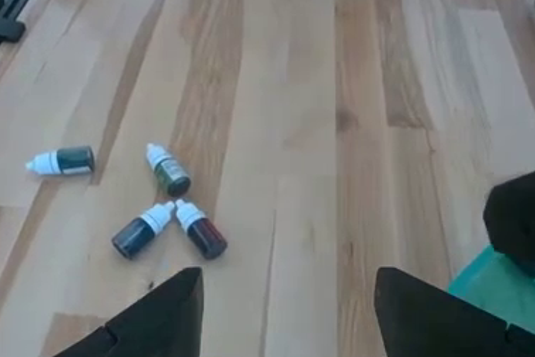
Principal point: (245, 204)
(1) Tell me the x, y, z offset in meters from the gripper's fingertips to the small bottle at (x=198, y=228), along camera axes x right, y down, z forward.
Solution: (-0.042, -0.004, 0.197)
